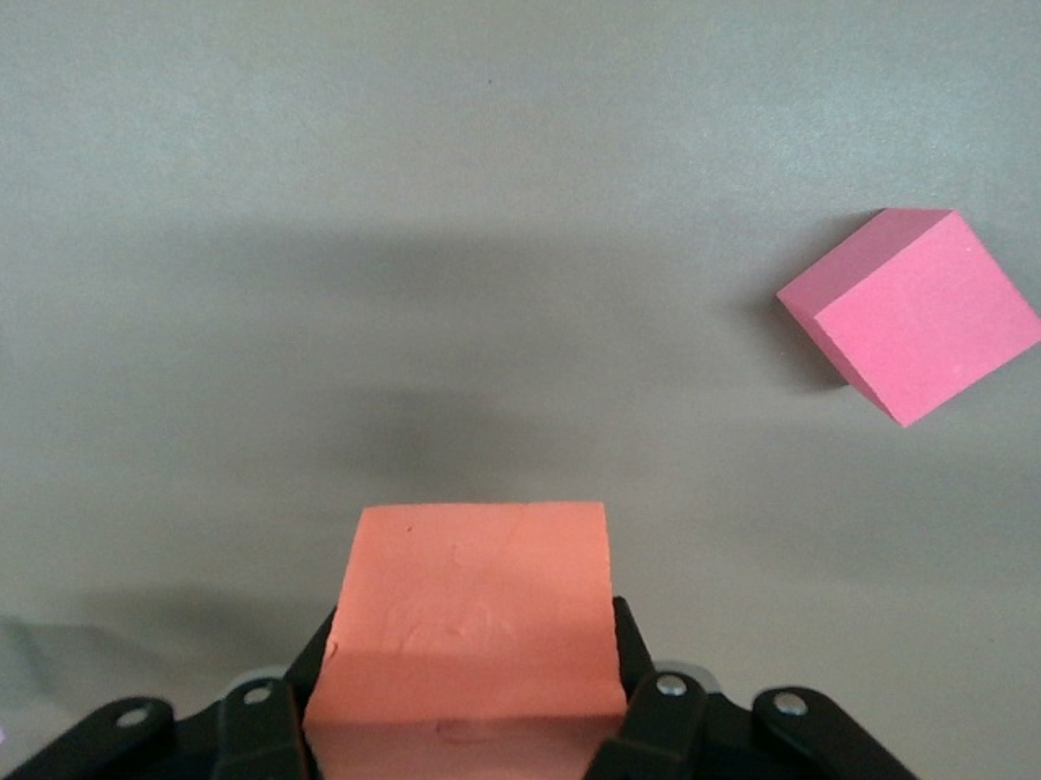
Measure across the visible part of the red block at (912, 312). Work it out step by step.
Actual span ≈ 8.1 cm
Edges: (851, 234), (970, 386)
Apparent span = √((970 − 851)² + (386 − 234)²) = 193 px
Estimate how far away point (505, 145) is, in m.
0.292
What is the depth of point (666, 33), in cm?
26.9
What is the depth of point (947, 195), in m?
0.273
